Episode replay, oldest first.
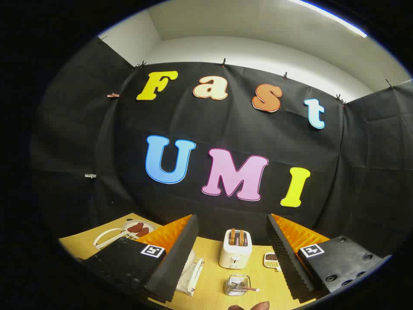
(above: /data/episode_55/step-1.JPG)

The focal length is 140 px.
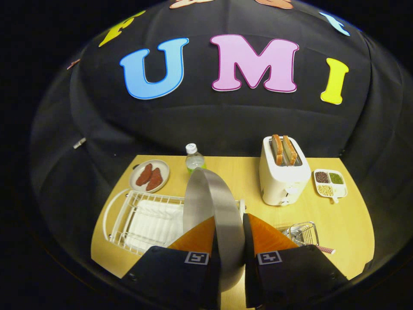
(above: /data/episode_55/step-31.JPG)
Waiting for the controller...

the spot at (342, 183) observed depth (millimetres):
356
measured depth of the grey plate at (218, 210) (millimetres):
106
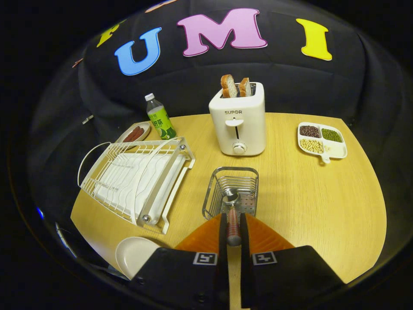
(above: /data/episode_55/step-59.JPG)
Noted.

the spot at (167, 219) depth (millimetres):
273
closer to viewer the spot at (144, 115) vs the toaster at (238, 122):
toaster at (238, 122)
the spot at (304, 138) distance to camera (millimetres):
316
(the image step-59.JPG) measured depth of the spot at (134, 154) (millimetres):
479
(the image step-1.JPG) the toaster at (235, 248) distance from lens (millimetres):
421
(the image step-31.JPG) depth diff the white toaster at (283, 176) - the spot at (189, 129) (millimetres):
-328
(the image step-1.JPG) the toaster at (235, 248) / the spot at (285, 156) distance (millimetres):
649
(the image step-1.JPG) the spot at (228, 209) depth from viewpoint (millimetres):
752
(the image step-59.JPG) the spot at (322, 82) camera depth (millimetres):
377
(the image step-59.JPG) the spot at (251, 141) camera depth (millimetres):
301
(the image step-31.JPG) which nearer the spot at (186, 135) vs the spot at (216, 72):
spot at (216, 72)
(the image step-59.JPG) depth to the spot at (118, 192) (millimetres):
370
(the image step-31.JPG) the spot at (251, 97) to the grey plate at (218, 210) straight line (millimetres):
529
